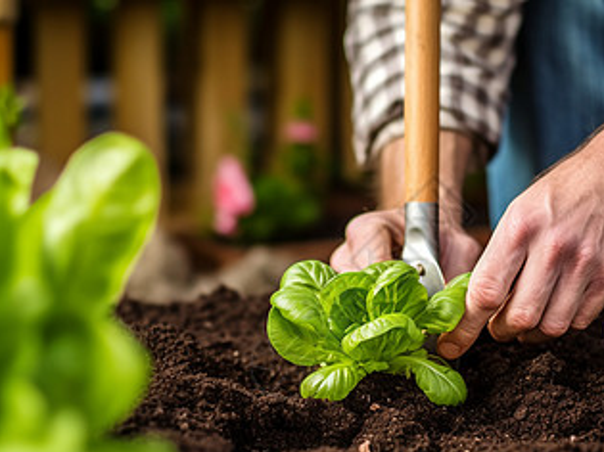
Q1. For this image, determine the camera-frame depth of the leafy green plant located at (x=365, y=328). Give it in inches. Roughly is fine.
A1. 37 inches

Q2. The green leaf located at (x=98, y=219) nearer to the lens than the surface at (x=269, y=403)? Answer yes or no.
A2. Yes

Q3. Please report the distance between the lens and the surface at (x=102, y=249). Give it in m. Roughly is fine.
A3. 0.68 meters

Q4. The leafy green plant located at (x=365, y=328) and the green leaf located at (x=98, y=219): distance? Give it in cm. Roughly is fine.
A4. 30 centimeters

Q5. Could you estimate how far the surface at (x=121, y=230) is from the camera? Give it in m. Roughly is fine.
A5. 0.68 meters

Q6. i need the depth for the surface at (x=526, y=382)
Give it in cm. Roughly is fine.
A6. 102 centimeters

